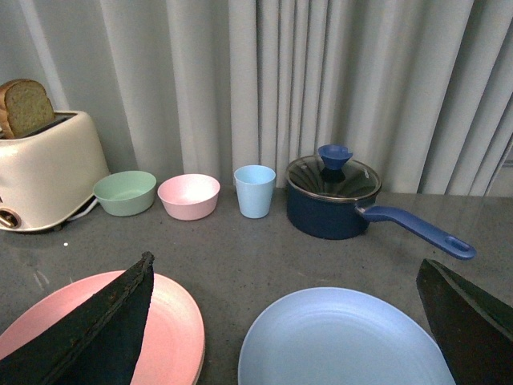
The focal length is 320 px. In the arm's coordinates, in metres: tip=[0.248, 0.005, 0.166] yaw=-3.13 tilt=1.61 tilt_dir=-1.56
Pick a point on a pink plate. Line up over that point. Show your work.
Pink plate: pixel (172, 322)
Going straight down, the gripper lands: below the image
Offset right in the image ~ -0.119 m
Offset up in the image ~ 0.191 m
Image right, in the arm's axes = (cos(yaw), sin(yaw)) = (cos(-3.13), sin(-3.13)) = (-1.000, -0.012)
Image up, in the arm's axes = (-sin(yaw), cos(yaw)) = (0.012, -1.000)
Move = offset right * image right + offset up * image up = -0.119 * (-1.000, -0.012) + 0.191 * (0.012, -1.000) = (0.121, -0.190) m
Goal = tip + move = (0.248, 0.005) + (0.121, -0.190) = (0.369, -0.185) m
Distance to move = sqrt(0.121**2 + (-0.190)**2) = 0.225 m
Already lined up (within 0.02 m)? 0.225 >= 0.02, so no
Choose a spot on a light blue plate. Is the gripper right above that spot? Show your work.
Light blue plate: pixel (345, 341)
Going straight down, the gripper lands: below the image
Offset right in the image ~ 0.089 m
Offset up in the image ~ 0.175 m
Image right, in the arm's axes = (cos(yaw), sin(yaw)) = (cos(-3.13), sin(-3.13)) = (-1.000, -0.012)
Image up, in the arm's axes = (-sin(yaw), cos(yaw)) = (0.012, -1.000)
Move = offset right * image right + offset up * image up = 0.089 * (-1.000, -0.012) + 0.175 * (0.012, -1.000) = (-0.087, -0.176) m
Goal = tip + move = (0.248, 0.005) + (-0.087, -0.176) = (0.161, -0.171) m
Distance to move = sqrt((-0.087)**2 + (-0.176)**2) = 0.196 m
Lined up (within 0.02 m)? 0.196 >= 0.02, so no
